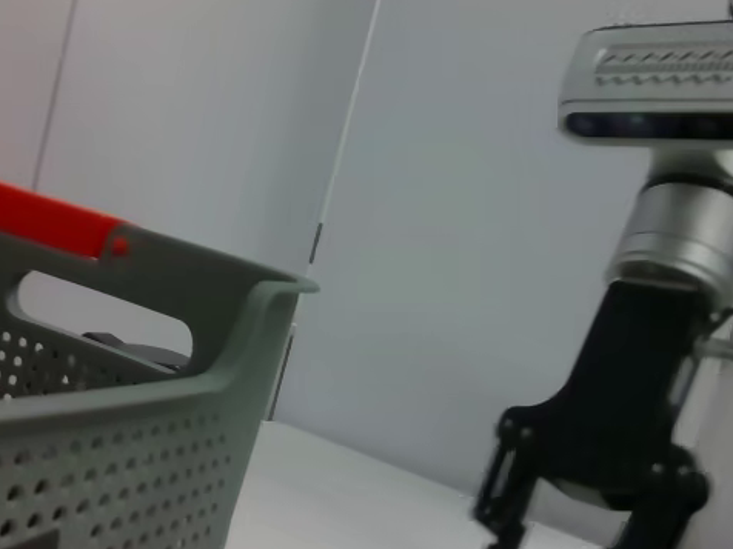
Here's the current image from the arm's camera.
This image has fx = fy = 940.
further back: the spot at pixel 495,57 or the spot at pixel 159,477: the spot at pixel 495,57
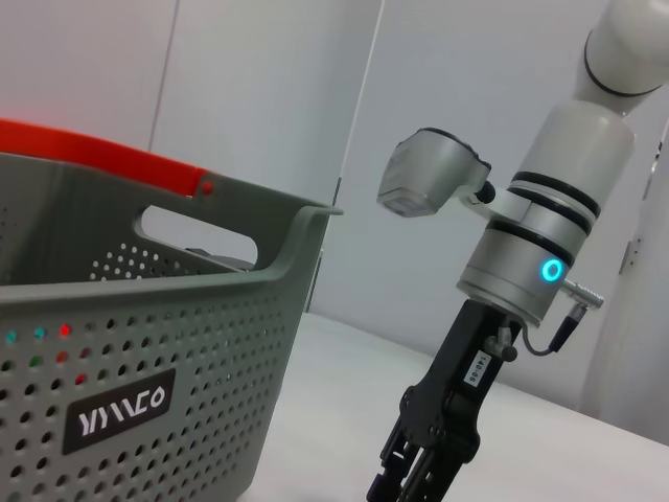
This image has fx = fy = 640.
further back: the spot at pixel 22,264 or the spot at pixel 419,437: the spot at pixel 22,264
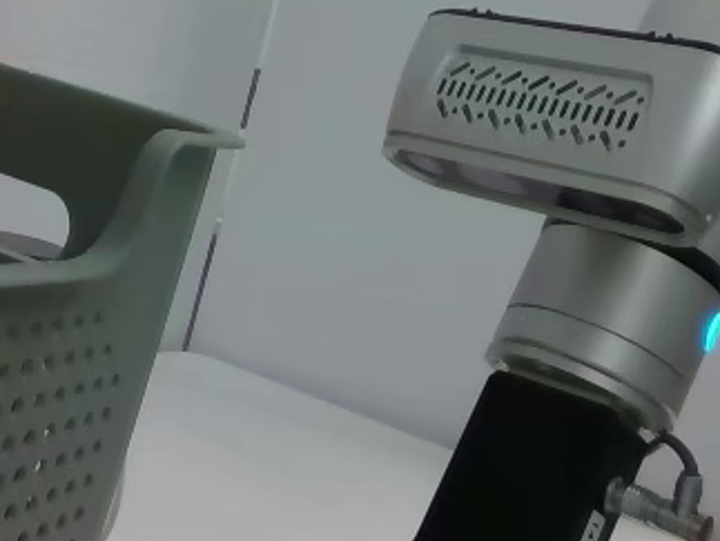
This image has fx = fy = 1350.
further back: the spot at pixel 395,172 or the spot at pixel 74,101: the spot at pixel 395,172
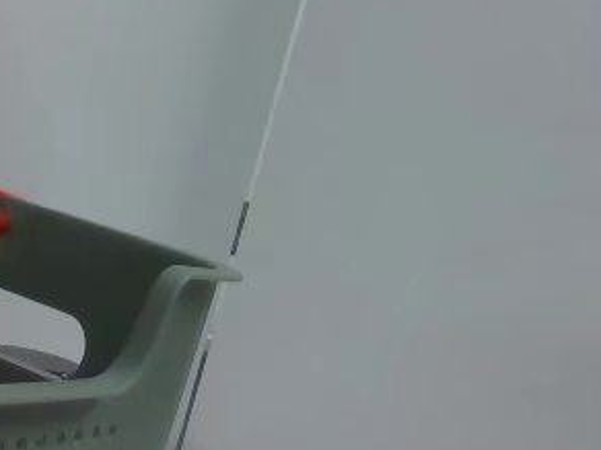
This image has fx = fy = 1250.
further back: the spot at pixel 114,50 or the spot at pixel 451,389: the spot at pixel 451,389
